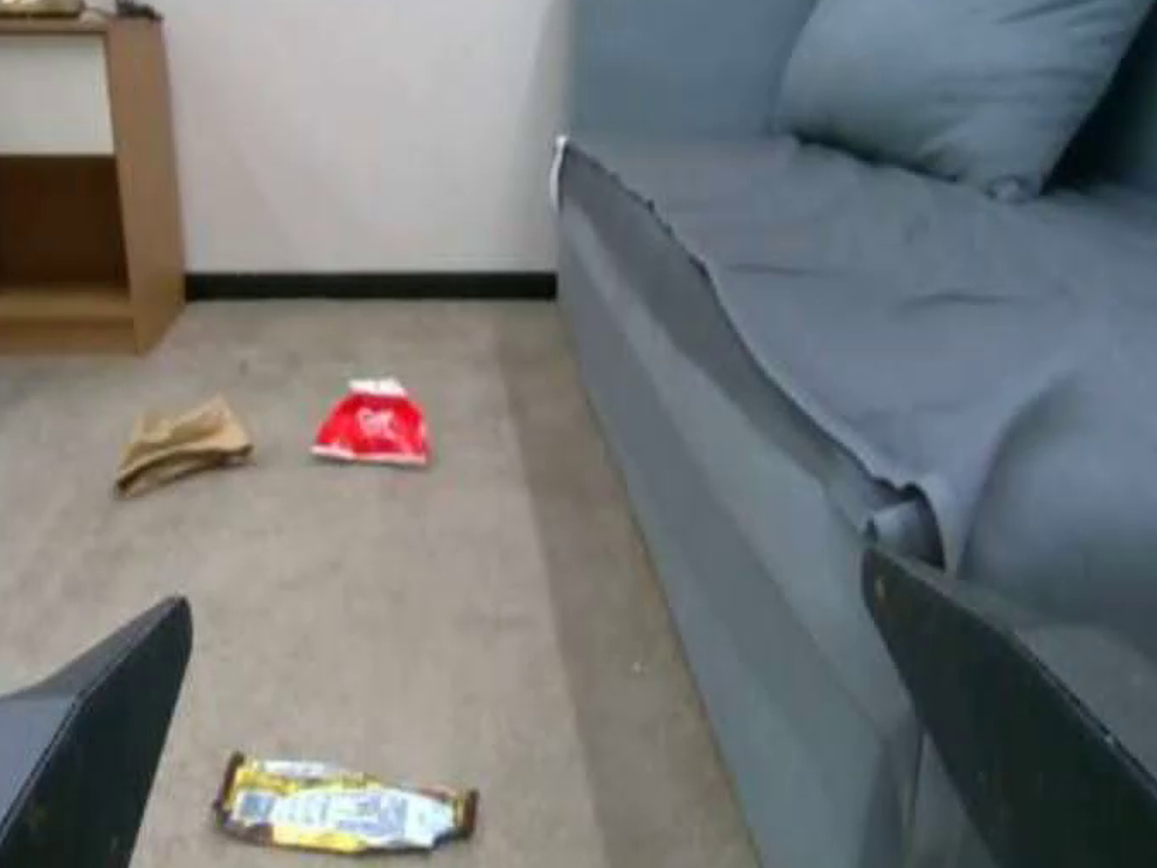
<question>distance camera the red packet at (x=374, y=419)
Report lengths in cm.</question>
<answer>120.3 cm.</answer>
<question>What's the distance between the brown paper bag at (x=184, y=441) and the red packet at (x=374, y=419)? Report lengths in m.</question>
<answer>0.260 m.</answer>
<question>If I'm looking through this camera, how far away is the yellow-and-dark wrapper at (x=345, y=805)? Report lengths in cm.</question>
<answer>67.0 cm.</answer>
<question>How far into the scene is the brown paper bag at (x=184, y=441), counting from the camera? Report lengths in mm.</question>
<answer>1147 mm.</answer>
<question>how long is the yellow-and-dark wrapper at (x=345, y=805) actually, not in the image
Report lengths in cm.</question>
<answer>20.8 cm.</answer>
